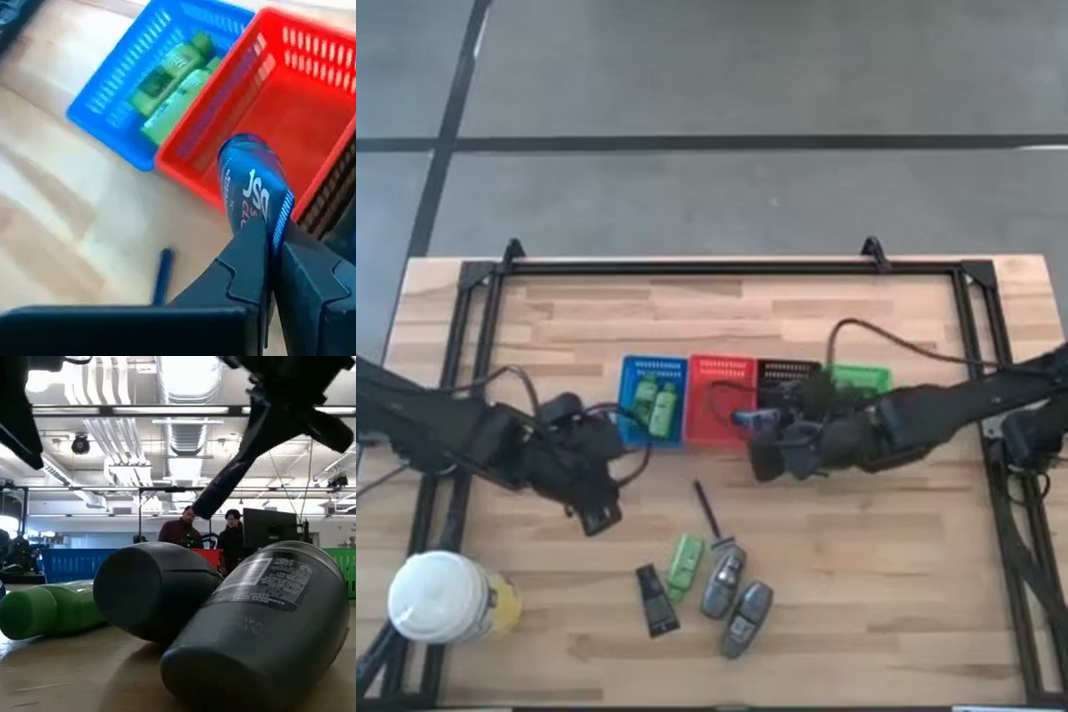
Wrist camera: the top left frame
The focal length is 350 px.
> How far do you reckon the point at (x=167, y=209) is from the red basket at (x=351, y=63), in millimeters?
Roughly 191 mm.
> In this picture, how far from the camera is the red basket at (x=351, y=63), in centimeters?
Roughly 24.1 cm.
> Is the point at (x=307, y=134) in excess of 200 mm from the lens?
Yes.
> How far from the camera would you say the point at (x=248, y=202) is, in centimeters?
Roughly 11.3 cm.
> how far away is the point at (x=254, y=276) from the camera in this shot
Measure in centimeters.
Roughly 6.7 cm.
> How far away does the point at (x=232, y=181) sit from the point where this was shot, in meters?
Roughly 0.127 m.
